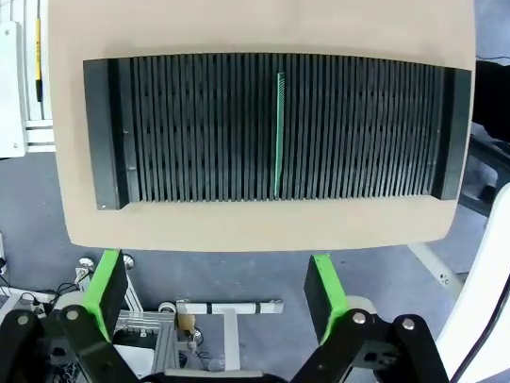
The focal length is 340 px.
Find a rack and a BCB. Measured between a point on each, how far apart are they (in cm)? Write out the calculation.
Rack: pixel (193, 128), depth ~ 38.8 cm
BCB: pixel (279, 132), depth ~ 37.4 cm
Gap across the image ~ 9.7 cm
Depth gap = 38.8 - 37.4 = 1.4 cm
Total distance = sqrt(gap across the image**2 + depth gap**2) = sqrt(9.7**2 + 1.4**2) = 9.8 cm
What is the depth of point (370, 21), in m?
0.37
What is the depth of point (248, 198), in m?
0.42
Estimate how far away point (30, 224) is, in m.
1.46
